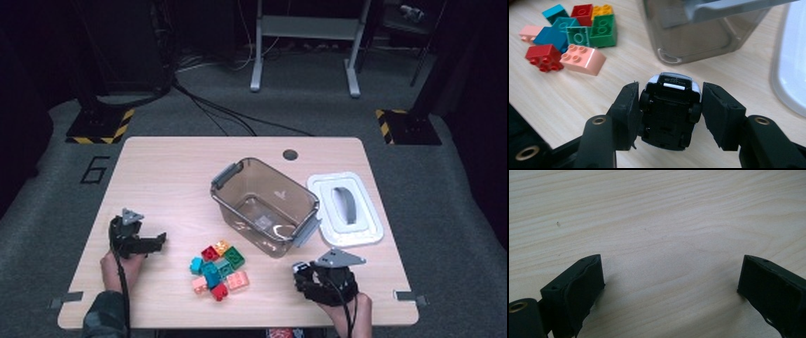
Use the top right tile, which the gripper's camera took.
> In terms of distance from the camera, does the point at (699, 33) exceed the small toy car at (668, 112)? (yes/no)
Yes.
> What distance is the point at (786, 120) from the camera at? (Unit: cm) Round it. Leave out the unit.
16
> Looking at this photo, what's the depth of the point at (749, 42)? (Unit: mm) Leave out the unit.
218
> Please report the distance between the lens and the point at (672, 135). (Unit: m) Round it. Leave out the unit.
0.10
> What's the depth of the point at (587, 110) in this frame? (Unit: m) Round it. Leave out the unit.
0.18
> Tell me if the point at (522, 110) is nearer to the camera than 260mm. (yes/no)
Yes.
